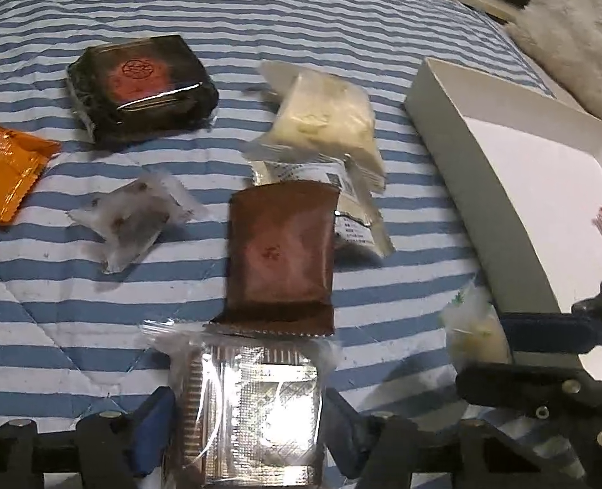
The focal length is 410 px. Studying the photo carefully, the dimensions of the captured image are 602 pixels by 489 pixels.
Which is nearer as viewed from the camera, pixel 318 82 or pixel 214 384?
pixel 214 384

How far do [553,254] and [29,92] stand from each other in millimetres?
400

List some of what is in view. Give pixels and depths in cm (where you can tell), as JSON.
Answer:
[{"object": "clear-wrapped foil pack", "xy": [248, 428]}, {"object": "red label", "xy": [143, 88], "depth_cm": 21.5}, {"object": "pale label pack", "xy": [353, 212], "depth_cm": 21.8}, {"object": "brown pouch", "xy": [279, 251], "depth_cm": 18.7}]

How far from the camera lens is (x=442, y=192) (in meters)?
0.289

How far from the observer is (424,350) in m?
0.207

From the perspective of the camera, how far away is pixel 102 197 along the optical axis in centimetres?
17.7

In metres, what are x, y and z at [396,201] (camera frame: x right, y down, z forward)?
(0.063, -0.029, 0.268)

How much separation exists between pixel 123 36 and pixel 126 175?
0.157 metres

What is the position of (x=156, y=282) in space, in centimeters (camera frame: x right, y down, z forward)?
(-6.6, 1.7, 18.1)

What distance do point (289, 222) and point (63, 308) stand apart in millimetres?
111

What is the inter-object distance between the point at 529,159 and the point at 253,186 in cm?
28.4

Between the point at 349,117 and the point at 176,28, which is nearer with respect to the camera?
the point at 349,117

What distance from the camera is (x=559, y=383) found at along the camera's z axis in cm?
11.4

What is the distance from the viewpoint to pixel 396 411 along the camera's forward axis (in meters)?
0.182

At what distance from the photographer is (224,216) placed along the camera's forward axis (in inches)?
8.33

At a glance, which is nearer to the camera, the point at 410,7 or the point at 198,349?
the point at 198,349

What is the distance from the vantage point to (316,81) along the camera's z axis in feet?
0.846

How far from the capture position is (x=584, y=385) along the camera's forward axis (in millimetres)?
108
